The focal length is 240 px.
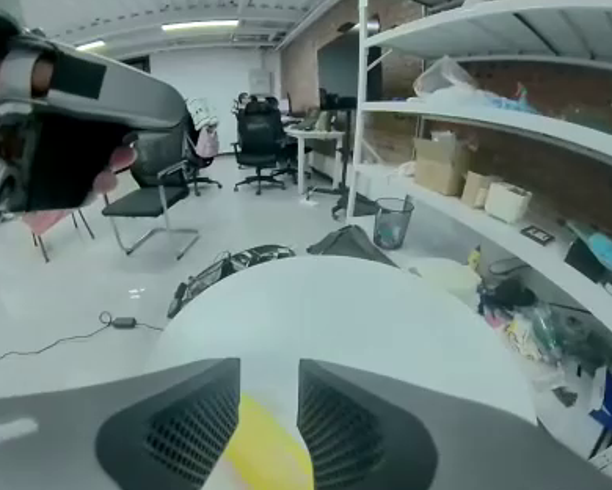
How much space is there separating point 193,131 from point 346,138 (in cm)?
167.4

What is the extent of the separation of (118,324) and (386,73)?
9.121 ft

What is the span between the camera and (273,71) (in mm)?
4381

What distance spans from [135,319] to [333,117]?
2843mm

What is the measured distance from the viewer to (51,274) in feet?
3.820

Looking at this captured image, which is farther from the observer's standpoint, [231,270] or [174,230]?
[174,230]

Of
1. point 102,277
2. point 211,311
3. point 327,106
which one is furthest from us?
point 327,106

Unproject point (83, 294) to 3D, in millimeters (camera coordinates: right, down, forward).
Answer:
(-1386, 324, 1086)

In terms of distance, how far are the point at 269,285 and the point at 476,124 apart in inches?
64.68

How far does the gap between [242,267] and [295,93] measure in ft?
13.079

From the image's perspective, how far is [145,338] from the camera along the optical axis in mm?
941

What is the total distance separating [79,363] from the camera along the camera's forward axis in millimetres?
733

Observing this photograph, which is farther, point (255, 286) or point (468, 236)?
point (468, 236)

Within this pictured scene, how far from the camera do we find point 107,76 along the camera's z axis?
0.225ft

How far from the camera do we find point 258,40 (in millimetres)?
3754

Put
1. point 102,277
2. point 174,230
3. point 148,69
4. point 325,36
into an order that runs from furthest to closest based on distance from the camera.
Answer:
point 148,69
point 325,36
point 174,230
point 102,277

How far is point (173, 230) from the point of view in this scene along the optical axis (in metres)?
1.787

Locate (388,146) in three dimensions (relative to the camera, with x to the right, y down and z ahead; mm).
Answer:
(792, -914, 2113)

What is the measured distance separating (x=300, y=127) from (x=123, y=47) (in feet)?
14.185

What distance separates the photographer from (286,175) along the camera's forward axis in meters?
3.422

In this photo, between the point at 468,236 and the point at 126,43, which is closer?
the point at 468,236

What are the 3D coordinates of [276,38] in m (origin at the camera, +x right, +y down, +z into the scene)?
(-0.442, -4.111, 3.777)

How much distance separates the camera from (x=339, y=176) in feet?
9.234
